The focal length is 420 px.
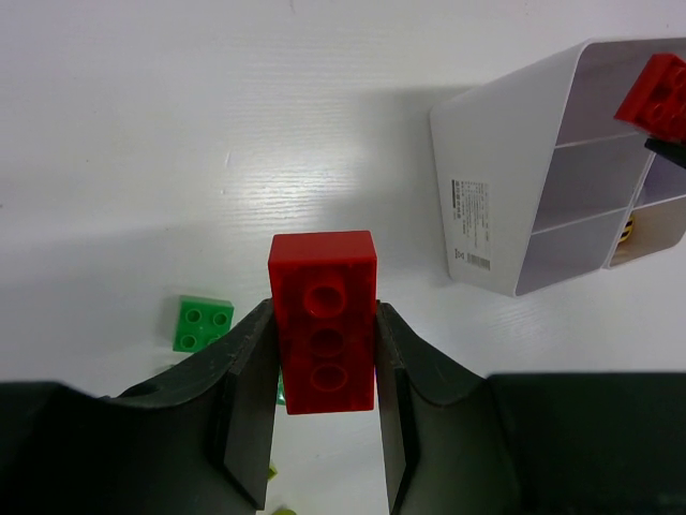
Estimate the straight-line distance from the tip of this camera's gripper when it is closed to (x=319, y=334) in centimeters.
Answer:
1.7

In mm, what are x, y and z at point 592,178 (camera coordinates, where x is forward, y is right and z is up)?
(307, 181, 58)

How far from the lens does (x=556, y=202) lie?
33.9cm

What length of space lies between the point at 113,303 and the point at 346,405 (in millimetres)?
176

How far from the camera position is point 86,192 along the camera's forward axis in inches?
9.43

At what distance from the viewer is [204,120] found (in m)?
0.261

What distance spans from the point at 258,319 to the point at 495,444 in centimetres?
9.3

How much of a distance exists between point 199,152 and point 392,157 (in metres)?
0.138

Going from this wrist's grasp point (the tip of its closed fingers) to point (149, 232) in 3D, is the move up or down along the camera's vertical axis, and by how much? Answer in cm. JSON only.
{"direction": "up", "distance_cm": 3.4}

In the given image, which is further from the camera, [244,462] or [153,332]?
[153,332]

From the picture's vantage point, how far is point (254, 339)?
105mm

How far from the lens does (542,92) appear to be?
8.81 inches

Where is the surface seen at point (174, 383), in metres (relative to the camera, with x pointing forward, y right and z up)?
(0.077, -0.032, -0.023)

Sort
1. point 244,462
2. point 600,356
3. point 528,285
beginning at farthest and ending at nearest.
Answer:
point 600,356 > point 528,285 > point 244,462

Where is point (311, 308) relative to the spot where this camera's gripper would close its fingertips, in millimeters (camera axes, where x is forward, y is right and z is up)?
(-22, -4, 3)

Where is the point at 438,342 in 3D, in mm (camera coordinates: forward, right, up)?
(350, 77, -71)

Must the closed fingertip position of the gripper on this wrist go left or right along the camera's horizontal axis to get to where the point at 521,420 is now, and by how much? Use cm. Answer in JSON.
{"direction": "right", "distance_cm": 2.1}

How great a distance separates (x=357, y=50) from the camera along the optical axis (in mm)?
295

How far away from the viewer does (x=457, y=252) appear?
0.327 meters

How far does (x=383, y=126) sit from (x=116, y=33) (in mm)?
177

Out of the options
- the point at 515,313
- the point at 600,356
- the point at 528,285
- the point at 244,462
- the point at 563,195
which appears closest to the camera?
the point at 244,462

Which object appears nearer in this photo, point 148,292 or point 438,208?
point 148,292

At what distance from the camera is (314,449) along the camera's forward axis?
1.032ft

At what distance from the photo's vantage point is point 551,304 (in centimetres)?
39.8

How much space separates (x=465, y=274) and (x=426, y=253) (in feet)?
0.114

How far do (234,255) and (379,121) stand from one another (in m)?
0.143

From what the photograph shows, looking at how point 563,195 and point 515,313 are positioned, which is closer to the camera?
point 563,195
